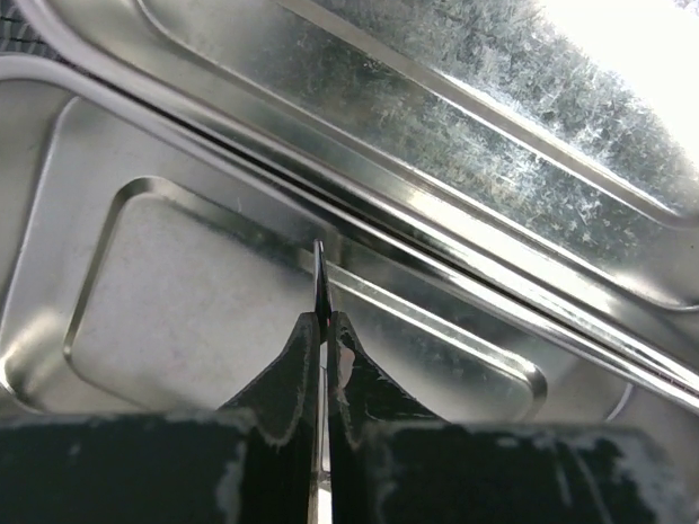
Q: Of the two, pixel (198, 140) and pixel (215, 248), which is closest to the camera?
a) pixel (215, 248)
b) pixel (198, 140)
A: b) pixel (198, 140)
Q: So how far away from us is pixel (537, 76) in this picture?
a) 0.7 inches
b) 2.9 inches
c) 1.5 inches
d) 5.6 inches
A: d) 5.6 inches
Q: Need depth of pixel (522, 245) from the camera.
a) 2.9 inches
b) 6.4 inches
c) 13.9 inches
A: b) 6.4 inches
Q: Depth-wise, which is further back, pixel (397, 258) or pixel (246, 325)?
a) pixel (246, 325)
b) pixel (397, 258)
A: a) pixel (246, 325)
Q: Next, the distance between pixel (198, 140) and pixel (537, 76).
a) 0.8 inches
b) 1.8 inches
c) 3.8 inches
A: c) 3.8 inches
Q: distance from camera to pixel (49, 250)?
a) 6.5 inches
b) 2.2 inches
c) 3.1 inches
d) 4.5 inches
A: a) 6.5 inches
Q: Measure how far pixel (49, 250) and pixel (397, 258) are from each other.
a) 4.9 inches
b) 3.1 inches
c) 1.9 inches
d) 1.2 inches
A: a) 4.9 inches
